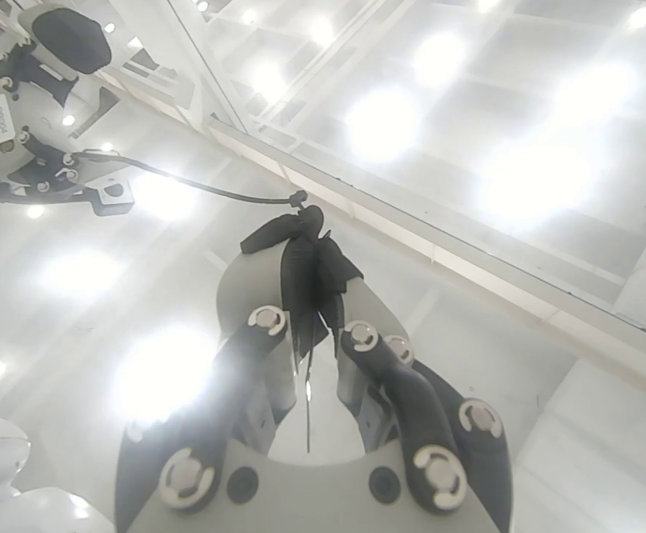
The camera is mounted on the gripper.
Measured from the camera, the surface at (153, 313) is 769.3 cm away.
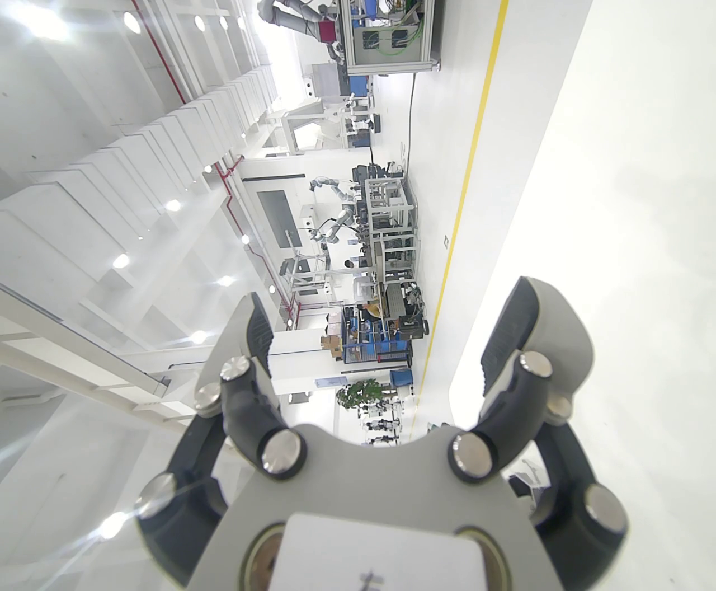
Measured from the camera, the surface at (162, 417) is 680.7 cm away.
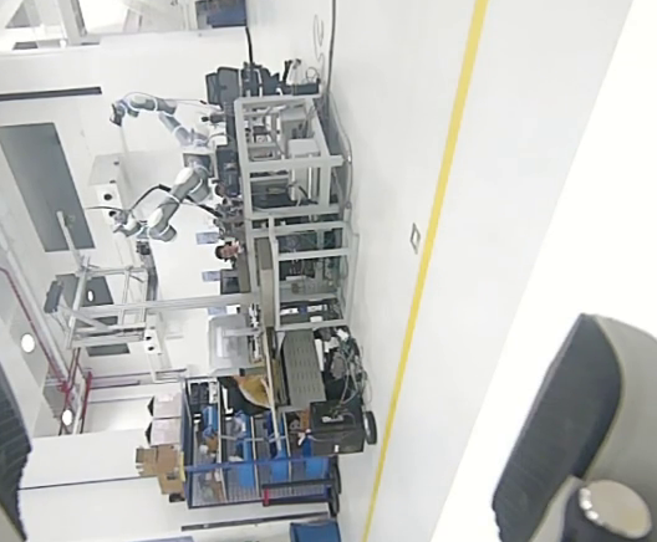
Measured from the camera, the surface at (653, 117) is 32.0 cm away.
